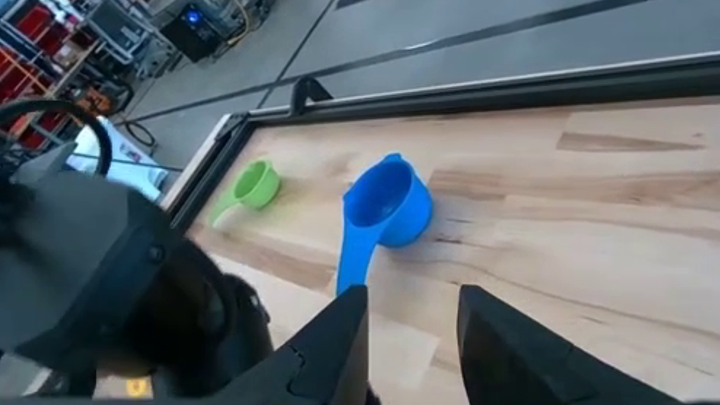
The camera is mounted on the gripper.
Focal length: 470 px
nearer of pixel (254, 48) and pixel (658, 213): Pixel (658, 213).
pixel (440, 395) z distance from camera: 322 millimeters.
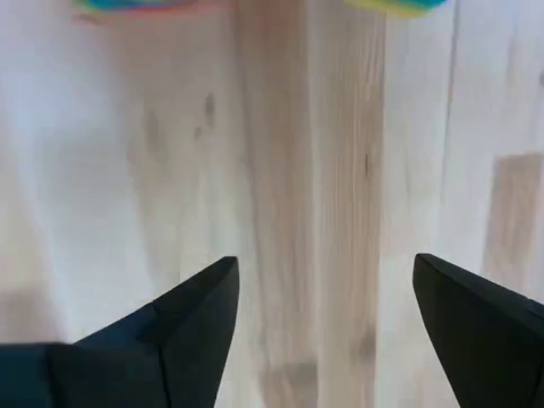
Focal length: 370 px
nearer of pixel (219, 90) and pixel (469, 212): Pixel (219, 90).
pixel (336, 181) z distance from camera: 190 millimeters.
